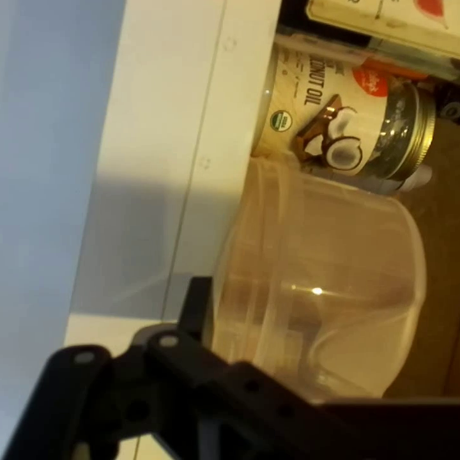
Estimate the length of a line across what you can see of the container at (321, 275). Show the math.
Actual span ~ 7.7 cm
Opposite edges: (222, 260), (416, 318)
Span in the image = sqrt((416 - 222)**2 + (318 - 260)**2) = 202 px
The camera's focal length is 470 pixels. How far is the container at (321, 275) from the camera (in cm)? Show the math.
Distance = focal length * actual span / span in the image = 470 * 7.7 / 202 = 17.9 cm
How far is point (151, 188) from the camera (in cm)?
15.8
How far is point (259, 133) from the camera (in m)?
0.305
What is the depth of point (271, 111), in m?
0.297
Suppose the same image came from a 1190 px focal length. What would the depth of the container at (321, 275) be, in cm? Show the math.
Distance = focal length * actual span / span in the image = 1190 * 7.7 / 202 = 45.4 cm
